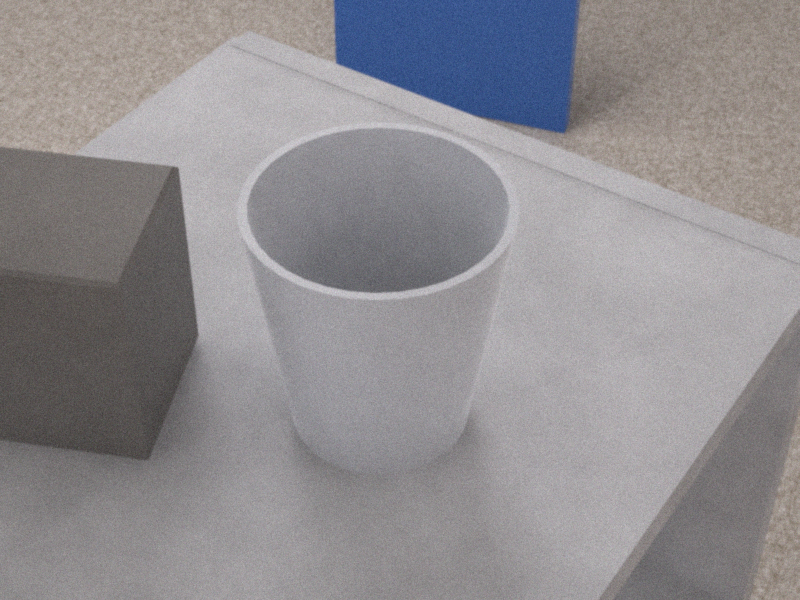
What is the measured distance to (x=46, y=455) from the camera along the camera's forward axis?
507 mm

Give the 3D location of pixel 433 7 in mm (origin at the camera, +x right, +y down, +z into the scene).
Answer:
(59, -515, 2697)

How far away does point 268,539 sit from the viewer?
481mm

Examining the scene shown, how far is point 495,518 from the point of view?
0.488 meters

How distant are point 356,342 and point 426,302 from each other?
2.6 centimetres

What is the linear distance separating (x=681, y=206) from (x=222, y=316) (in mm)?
187

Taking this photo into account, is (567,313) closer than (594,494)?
No

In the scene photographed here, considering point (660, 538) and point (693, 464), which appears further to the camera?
point (660, 538)

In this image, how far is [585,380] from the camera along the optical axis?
0.533 meters

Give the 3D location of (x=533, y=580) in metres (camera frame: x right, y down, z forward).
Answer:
(0.041, 0.086, 0.470)

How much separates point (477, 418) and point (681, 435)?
0.069 m

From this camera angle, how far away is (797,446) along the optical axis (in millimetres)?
2218

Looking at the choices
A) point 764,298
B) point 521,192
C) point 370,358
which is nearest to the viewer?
point 370,358

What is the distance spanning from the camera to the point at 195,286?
569 mm

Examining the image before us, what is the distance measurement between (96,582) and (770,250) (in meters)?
0.282

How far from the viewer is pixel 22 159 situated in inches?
19.60

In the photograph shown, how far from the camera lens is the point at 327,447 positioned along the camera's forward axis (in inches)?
19.61
